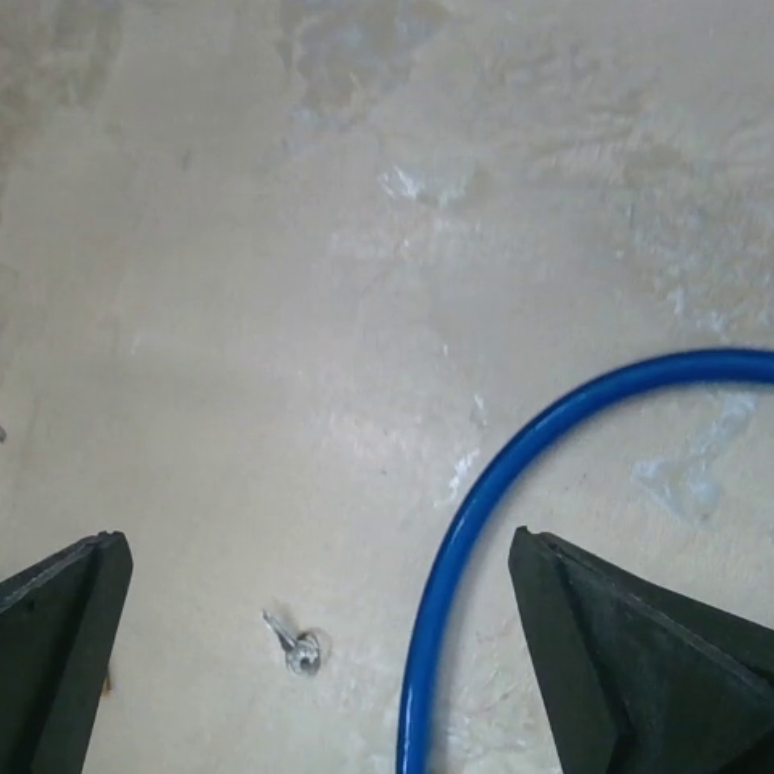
gripper lateral delta to the small silver key at (299, 644)	left by 0.5 inches
the small silver key at (299, 644) depth from viewpoint	12.7 inches
